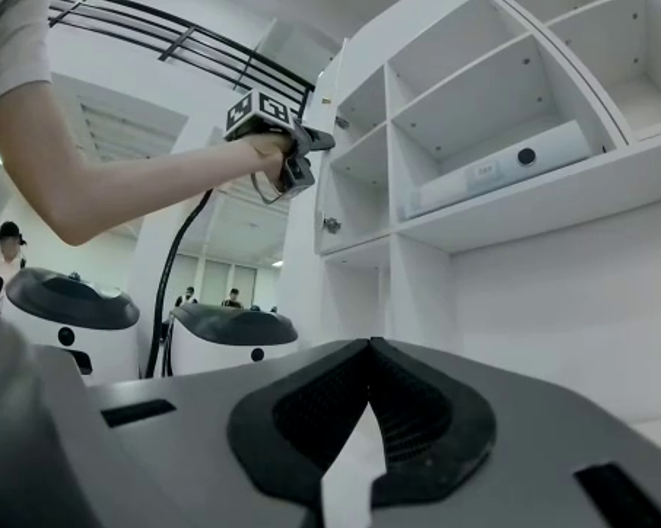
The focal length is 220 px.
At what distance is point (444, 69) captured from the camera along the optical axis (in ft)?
1.691

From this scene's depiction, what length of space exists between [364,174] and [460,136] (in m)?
0.354

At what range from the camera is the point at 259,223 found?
3920 mm

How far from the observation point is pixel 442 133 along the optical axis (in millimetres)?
488

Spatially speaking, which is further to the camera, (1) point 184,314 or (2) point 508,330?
(1) point 184,314

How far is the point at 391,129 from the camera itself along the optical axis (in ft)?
1.557

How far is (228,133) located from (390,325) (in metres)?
0.668

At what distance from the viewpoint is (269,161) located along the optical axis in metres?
0.289

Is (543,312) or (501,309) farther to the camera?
(501,309)

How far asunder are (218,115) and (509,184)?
81.42 inches

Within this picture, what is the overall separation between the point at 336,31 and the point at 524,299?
444.9cm

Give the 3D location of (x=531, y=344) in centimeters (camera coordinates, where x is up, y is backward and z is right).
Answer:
(-18.7, -34.0, 40.4)

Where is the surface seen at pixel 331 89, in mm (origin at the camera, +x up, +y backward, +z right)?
(1542, -1620, -39)

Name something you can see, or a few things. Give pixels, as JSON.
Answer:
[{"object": "short pale sleeve", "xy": [3, 16]}]

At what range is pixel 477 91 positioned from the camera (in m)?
0.336

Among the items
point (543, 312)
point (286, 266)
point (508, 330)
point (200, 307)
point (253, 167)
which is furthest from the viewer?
point (286, 266)

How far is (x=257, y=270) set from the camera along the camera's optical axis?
6230 millimetres

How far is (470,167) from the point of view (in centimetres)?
28.1
